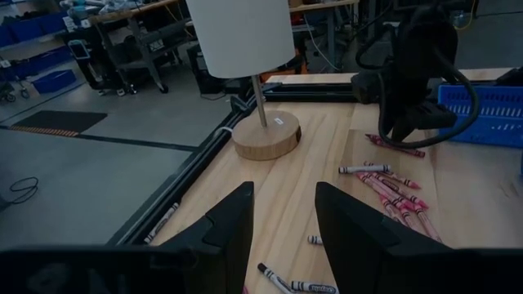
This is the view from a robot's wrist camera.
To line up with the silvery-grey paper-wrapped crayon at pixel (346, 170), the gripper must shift right.
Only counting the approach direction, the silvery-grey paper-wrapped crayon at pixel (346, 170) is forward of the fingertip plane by 30.1 cm.
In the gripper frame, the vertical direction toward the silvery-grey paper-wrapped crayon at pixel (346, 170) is down.
